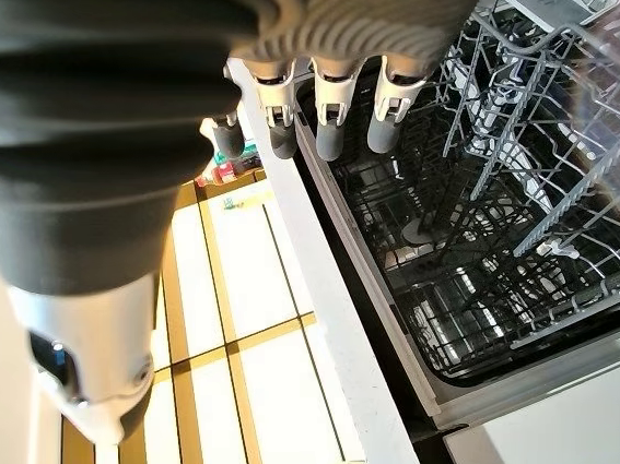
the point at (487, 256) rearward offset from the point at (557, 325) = 229 millimeters.
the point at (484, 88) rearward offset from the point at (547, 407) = 175 millimeters.
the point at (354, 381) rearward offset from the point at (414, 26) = 214 millimeters.
